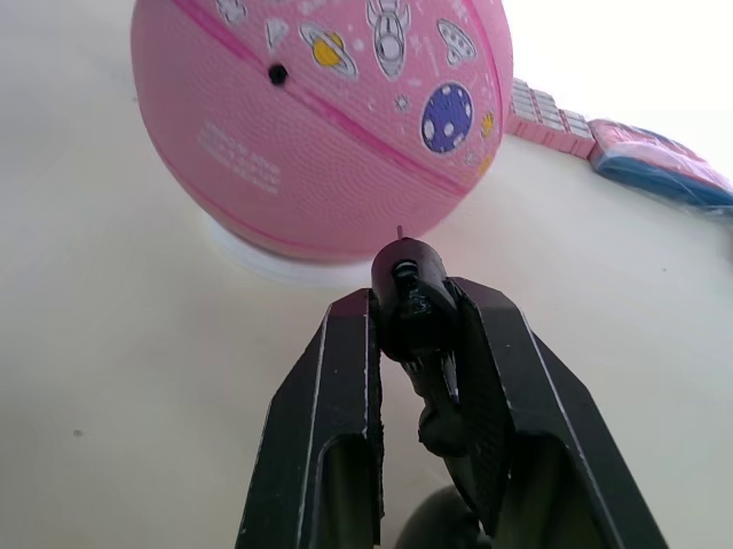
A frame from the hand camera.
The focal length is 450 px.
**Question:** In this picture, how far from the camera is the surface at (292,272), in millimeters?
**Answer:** 237 millimetres

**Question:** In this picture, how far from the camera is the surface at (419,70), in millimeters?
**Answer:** 154 millimetres

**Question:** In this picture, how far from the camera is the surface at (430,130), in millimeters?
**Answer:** 163 millimetres

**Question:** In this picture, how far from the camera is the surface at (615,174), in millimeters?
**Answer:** 470 millimetres

